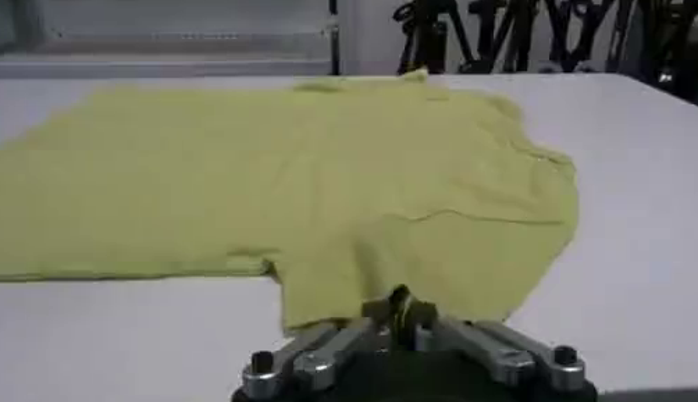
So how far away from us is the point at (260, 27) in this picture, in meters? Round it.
1.47 metres.

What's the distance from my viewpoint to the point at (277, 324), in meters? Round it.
0.24 metres.

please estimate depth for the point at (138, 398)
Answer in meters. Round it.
0.20 metres.

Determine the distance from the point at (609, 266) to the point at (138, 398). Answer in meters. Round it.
0.26 metres.

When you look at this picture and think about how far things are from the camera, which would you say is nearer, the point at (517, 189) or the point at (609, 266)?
The point at (609, 266).

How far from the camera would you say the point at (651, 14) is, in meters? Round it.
1.14 metres.

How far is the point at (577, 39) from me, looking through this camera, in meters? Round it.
1.36 metres.

